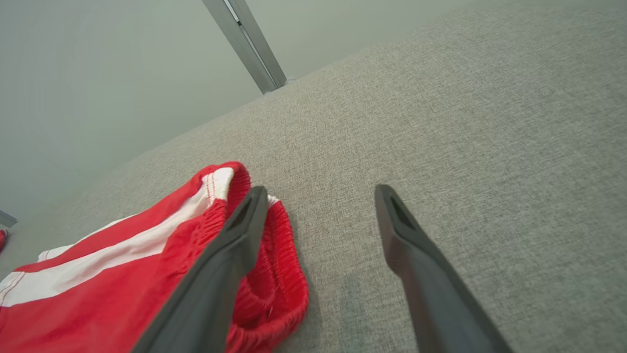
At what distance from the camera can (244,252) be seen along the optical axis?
8.4 cm

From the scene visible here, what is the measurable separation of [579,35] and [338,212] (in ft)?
0.734

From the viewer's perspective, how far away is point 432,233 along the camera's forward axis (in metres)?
0.140

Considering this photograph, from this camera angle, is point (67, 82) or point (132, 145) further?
point (132, 145)

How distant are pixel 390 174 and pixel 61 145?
79.9 centimetres

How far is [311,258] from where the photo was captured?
156 millimetres

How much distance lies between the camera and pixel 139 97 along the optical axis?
1.908 ft

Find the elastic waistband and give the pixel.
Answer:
[284, 273]

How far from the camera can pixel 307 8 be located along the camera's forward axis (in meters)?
0.518

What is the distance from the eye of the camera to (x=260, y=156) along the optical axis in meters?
0.240

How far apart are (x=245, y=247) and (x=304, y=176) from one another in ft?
0.389

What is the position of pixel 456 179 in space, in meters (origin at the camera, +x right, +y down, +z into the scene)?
(0.081, 0.002, 0.154)

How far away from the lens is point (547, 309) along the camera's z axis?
0.106m

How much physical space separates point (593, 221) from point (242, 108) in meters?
0.338

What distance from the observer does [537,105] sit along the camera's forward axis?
0.165m

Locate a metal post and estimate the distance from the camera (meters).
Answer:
(240,29), 0.527 meters

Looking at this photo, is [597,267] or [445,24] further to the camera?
[445,24]

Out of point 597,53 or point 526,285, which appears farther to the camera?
point 597,53

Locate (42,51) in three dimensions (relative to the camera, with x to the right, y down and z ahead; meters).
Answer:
(-0.526, -0.242, 0.492)
